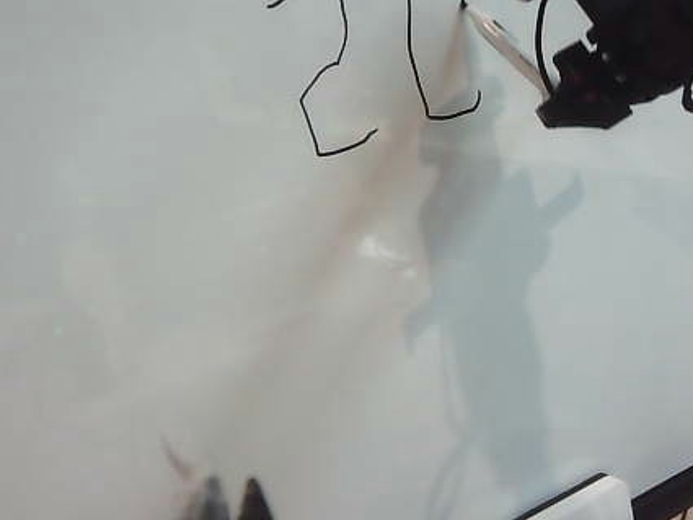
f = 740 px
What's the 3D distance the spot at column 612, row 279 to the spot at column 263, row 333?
The distance is about 33.9 cm.
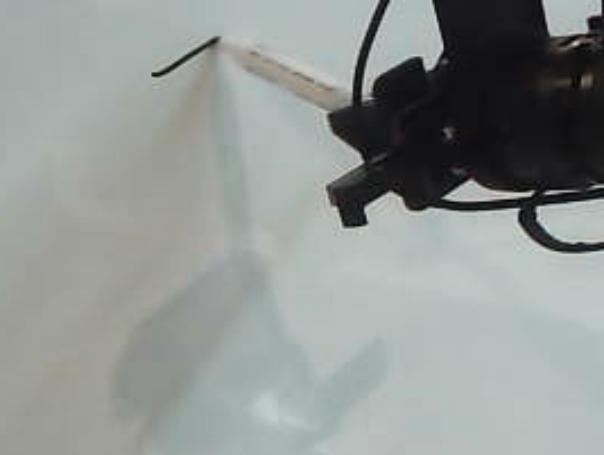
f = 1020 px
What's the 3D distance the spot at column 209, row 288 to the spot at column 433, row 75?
The distance is about 21.1 cm.
